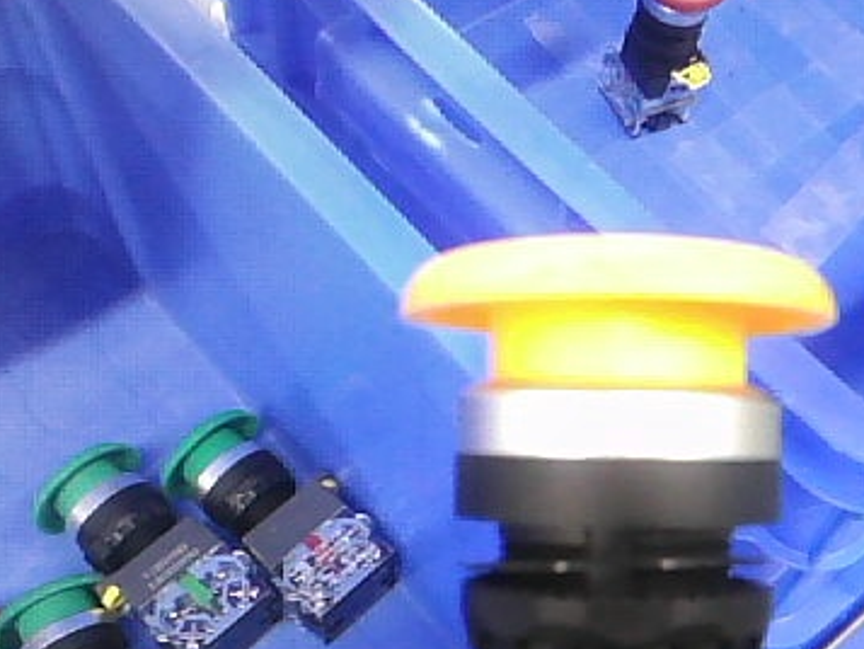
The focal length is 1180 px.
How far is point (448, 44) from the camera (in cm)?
31.2
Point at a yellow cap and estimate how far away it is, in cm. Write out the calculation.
Pixel: (582, 308)
Opposite edges: (402, 308), (836, 314)
Span in pixels = √((836 − 402)² + (314 − 308)²) = 434 px
Actual span ≈ 3.2 cm
Depth = focal length × actual span ÷ span in pixels = 1180 × 3.2 ÷ 434 = 8.7 cm
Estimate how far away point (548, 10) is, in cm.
55.0
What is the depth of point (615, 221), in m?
0.293
